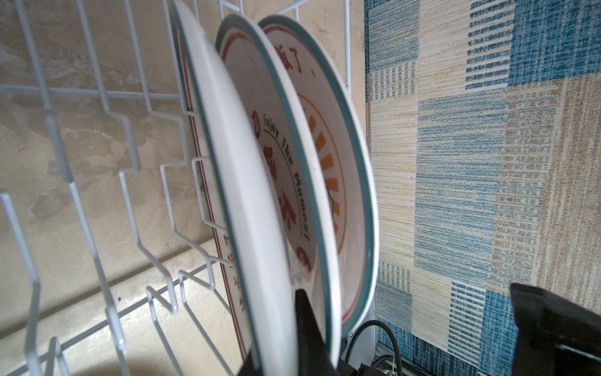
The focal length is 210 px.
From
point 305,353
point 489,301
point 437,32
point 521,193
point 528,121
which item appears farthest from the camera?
point 489,301

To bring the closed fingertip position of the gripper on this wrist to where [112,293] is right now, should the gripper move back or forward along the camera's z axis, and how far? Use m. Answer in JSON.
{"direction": "forward", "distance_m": 0.075}

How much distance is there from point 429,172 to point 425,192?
0.160ft

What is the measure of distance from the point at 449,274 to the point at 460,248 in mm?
75

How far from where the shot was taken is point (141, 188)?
179 mm

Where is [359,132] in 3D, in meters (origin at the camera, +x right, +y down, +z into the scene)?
(0.027, -0.018, 0.080)

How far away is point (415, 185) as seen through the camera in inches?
20.58

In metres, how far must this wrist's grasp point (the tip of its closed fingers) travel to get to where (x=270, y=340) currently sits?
0.042

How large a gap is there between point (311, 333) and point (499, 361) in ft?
2.366

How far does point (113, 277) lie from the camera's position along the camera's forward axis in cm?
16.9

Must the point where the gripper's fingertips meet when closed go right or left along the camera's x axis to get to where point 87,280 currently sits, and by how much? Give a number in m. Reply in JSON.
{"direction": "left", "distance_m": 0.151}

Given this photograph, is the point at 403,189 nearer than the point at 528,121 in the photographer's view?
No

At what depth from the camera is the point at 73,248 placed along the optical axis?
151 millimetres

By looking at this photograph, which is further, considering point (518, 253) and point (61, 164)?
point (518, 253)

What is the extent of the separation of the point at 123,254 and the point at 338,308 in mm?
184

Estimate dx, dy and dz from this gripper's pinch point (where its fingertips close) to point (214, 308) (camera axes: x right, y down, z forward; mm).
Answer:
(-84, 84, 145)

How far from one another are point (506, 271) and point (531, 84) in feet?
1.122

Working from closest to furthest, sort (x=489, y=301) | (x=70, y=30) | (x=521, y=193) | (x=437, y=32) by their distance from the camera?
(x=70, y=30) < (x=521, y=193) < (x=437, y=32) < (x=489, y=301)

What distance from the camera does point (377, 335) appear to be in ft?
2.238

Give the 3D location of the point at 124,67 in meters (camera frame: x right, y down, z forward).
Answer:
(-0.128, -0.084, 0.164)

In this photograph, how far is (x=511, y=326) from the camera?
45.3 cm

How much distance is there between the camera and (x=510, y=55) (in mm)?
375

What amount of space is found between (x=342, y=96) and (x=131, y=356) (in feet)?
0.836

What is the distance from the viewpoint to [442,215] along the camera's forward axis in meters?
0.495

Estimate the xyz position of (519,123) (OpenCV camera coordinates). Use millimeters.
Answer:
(423, -100, 384)

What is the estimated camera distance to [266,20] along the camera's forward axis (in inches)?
4.37

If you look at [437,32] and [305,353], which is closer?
[305,353]
